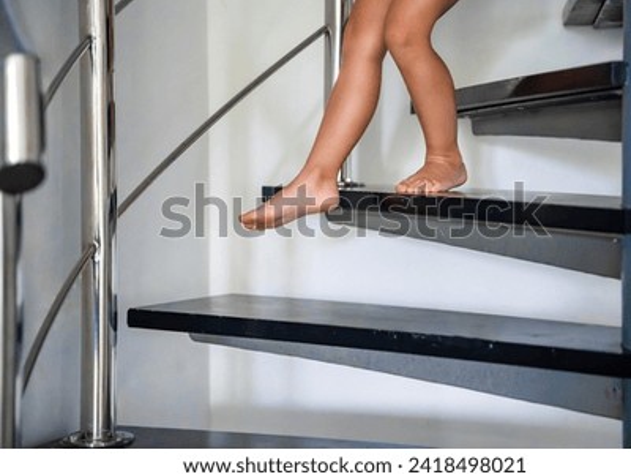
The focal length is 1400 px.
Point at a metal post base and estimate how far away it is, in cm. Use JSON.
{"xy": [98, 443], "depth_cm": 202.5}
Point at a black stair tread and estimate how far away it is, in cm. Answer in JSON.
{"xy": [403, 332], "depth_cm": 189.7}
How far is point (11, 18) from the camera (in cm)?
126.4
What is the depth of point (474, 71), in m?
2.544
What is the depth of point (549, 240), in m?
1.985
